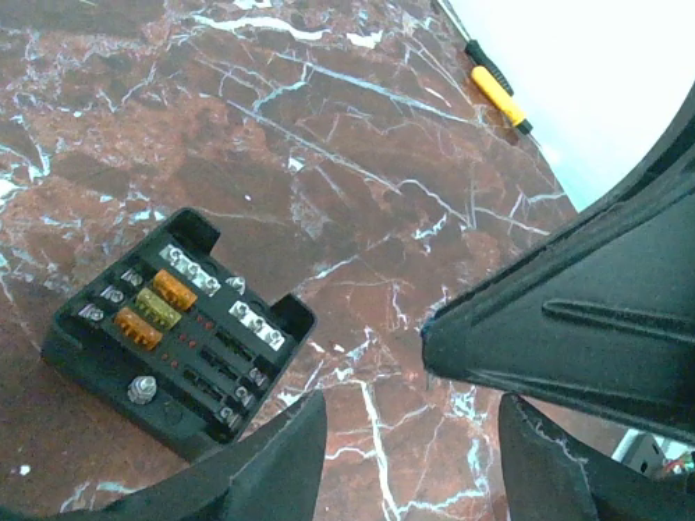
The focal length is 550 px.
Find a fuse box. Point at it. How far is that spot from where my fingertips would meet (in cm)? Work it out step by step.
Where the fingertips would meet: at (391, 401), depth ≈ 15.0 cm
Fuse box: at (169, 337), depth ≈ 23.2 cm
Ahead = object depth − fingertip depth = 23.2 − 15.0 = 8.2 cm
Right of the fingertips ≈ -9.8 cm
Down from the fingertips ≈ -1.7 cm
Total distance = √(ahead² + right² + down²) = √(8.2² + (-9.8)² + (-1.7)²) = 12.9 cm
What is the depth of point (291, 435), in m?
0.12
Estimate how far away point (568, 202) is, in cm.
60.1
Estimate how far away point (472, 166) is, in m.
0.50
